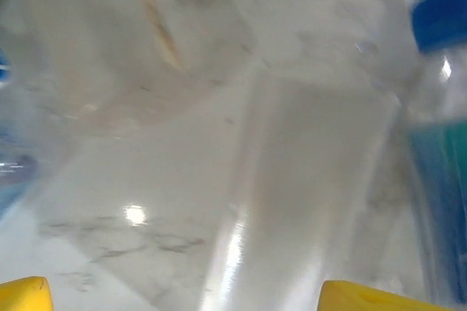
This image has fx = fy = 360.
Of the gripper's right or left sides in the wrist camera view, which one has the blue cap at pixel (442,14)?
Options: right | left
right

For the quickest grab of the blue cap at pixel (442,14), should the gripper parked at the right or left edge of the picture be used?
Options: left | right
right

